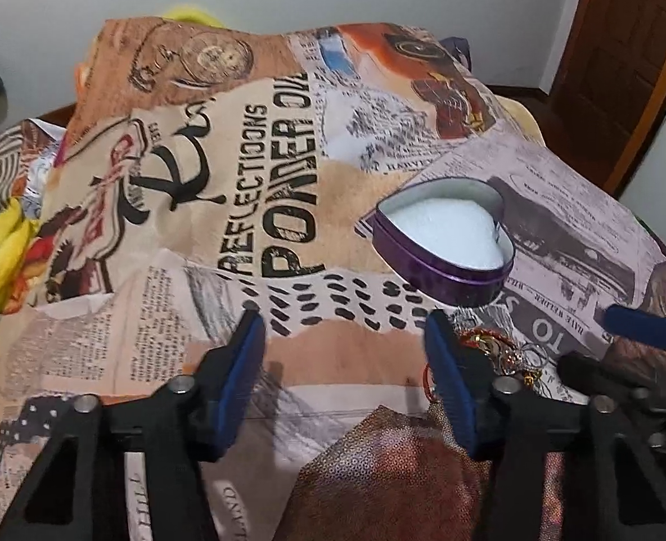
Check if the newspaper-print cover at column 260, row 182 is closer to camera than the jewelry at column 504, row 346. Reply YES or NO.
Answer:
NO
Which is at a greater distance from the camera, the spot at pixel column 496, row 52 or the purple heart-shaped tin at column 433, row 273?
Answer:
the spot at pixel column 496, row 52
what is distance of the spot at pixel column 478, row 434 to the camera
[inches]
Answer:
about 2.7 inches
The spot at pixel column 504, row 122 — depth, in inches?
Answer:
about 15.7 inches
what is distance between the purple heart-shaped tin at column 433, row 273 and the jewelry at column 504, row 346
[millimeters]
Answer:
about 66 millimeters
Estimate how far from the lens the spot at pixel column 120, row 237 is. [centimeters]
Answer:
about 21.8 centimeters
